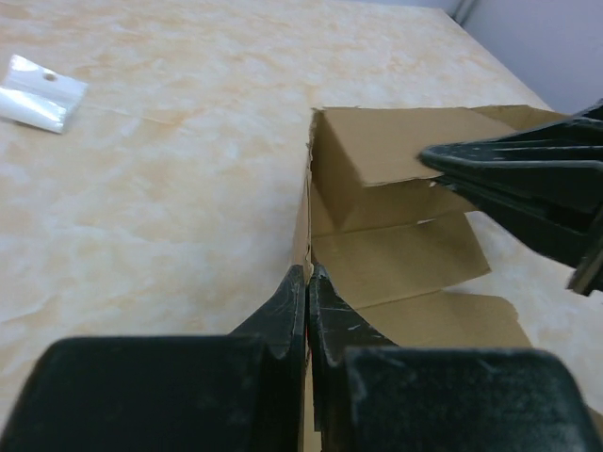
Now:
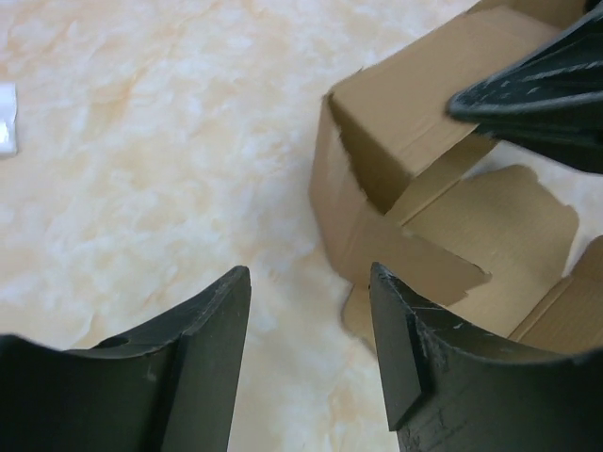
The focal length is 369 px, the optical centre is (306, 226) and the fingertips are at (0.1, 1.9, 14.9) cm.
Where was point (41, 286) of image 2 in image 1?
[18, 250]
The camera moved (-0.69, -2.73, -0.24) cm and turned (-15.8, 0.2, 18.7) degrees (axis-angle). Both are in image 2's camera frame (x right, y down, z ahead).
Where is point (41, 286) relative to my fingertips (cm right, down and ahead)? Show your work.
In image 1: (18, 250)
Lens distortion: small
Corrected for the turn = (18, 250) rotated by (15.8, -0.2, -18.7) degrees = (26, 240)
Parallax in y = 240 − 286 = -46 px
Pixels from centre = 240 − 226 = 14 px
Depth = (focal length × move down − pixels from centre × move ahead) ÷ parallax = (369 × (-2.73) − 14 × (-0.24)) ÷ (-46) = (-1007.37 − (-3.36)) ÷ (-46) = -1004.01 ÷ (-46) = 21.8 cm
Right of the camera ≈ -15.9 cm
Down from the camera ≈ 3.6 cm
From the fingertips = (right, down, depth) − fingertips = (-15.9, 3.6, 21.8) − (0.1, 1.9, 14.9) = (-16.0, 1.7, 6.9) cm
Would closing now pinch that exact spot? no
